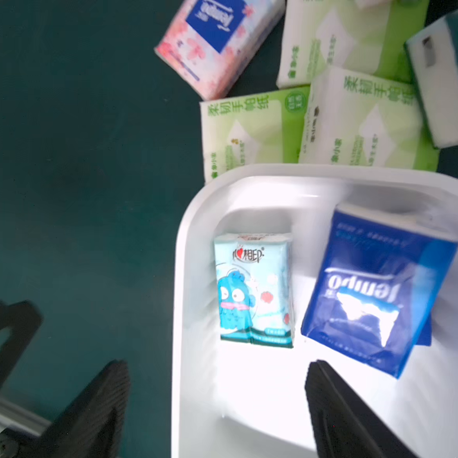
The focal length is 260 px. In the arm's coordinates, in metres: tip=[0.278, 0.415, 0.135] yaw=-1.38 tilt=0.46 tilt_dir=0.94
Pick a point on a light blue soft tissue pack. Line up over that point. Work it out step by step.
Light blue soft tissue pack: at (253, 289)
Spot straight below the gripper: (258, 295)
Gap right in the image ~ -0.003 m
Gap up in the image ~ 0.004 m
Image right, in the arm's axes = (cos(yaw), sin(yaw)) = (cos(-1.38), sin(-1.38)) = (0.190, -0.982)
Image up, in the arm's axes = (-sin(yaw), cos(yaw)) = (0.982, 0.190)
Move = gap right * image right + gap up * image up = -0.003 * (0.190, -0.982) + 0.004 * (0.982, 0.190) = (0.003, 0.004) m
New position = tip + move = (0.278, 0.415) + (0.003, 0.004) = (0.281, 0.419) m
Length of the move = sqrt(0.003**2 + 0.004**2) = 0.005 m
Already lined up (within 0.02 m)? 0.005 < 0.02, so yes
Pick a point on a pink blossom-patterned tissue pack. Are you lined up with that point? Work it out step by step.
Pink blossom-patterned tissue pack: at (213, 40)
Spot straight below the gripper: (258, 295)
Gap right in the image ~ -0.034 m
Gap up in the image ~ 0.152 m
Image right, in the arm's axes = (cos(yaw), sin(yaw)) = (cos(-1.38), sin(-1.38)) = (0.190, -0.982)
Image up, in the arm's axes = (-sin(yaw), cos(yaw)) = (0.982, 0.190)
Move = gap right * image right + gap up * image up = -0.034 * (0.190, -0.982) + 0.152 * (0.982, 0.190) = (0.143, 0.062) m
New position = tip + move = (0.278, 0.415) + (0.143, 0.062) = (0.421, 0.477) m
Length of the move = sqrt(0.143**2 + 0.062**2) = 0.156 m
Lined up (within 0.02 m)? 0.156 >= 0.02, so no
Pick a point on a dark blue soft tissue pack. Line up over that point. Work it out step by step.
Dark blue soft tissue pack: at (372, 293)
Spot straight below the gripper: (258, 295)
Gap right in the image ~ 0.060 m
Gap up in the image ~ 0.016 m
Image right, in the arm's axes = (cos(yaw), sin(yaw)) = (cos(-1.38), sin(-1.38)) = (0.190, -0.982)
Image up, in the arm's axes = (-sin(yaw), cos(yaw)) = (0.982, 0.190)
Move = gap right * image right + gap up * image up = 0.060 * (0.190, -0.982) + 0.016 * (0.982, 0.190) = (0.027, -0.056) m
New position = tip + move = (0.278, 0.415) + (0.027, -0.056) = (0.305, 0.359) m
Length of the move = sqrt(0.027**2 + (-0.056)**2) = 0.062 m
Already lined up (within 0.02 m)? 0.062 >= 0.02, so no
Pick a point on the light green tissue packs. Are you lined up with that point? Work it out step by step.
Light green tissue packs: at (242, 130)
Spot straight below the gripper: (258, 295)
Gap right in the image ~ -0.015 m
Gap up in the image ~ 0.101 m
Image right, in the arm's axes = (cos(yaw), sin(yaw)) = (cos(-1.38), sin(-1.38)) = (0.190, -0.982)
Image up, in the arm's axes = (-sin(yaw), cos(yaw)) = (0.982, 0.190)
Move = gap right * image right + gap up * image up = -0.015 * (0.190, -0.982) + 0.101 * (0.982, 0.190) = (0.096, 0.034) m
New position = tip + move = (0.278, 0.415) + (0.096, 0.034) = (0.374, 0.449) m
Length of the move = sqrt(0.096**2 + 0.034**2) = 0.102 m
Lined up (within 0.02 m)? 0.102 >= 0.02, so no
